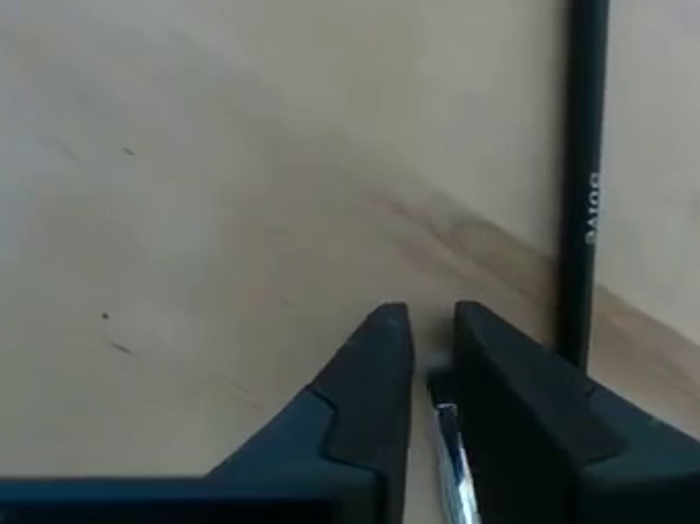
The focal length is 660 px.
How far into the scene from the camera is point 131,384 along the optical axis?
0.103 m

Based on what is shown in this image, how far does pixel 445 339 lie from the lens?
4.20 inches

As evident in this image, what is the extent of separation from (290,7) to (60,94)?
35 millimetres

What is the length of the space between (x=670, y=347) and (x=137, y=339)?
0.086 meters

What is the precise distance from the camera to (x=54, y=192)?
9.7 cm

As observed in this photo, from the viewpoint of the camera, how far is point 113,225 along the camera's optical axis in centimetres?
9.9

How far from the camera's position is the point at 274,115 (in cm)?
9.8

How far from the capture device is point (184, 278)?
10.1 centimetres

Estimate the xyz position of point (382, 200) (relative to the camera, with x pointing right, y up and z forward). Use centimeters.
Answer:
(0.5, 0.9, 10.2)

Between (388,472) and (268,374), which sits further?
(268,374)

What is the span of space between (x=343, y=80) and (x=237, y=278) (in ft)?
0.111

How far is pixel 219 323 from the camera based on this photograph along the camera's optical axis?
0.337 feet

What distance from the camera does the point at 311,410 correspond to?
0.070 m

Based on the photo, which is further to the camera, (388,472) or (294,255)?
(294,255)

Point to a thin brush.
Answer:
(454, 472)

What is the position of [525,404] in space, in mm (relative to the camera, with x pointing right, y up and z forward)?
(19, -15, 72)
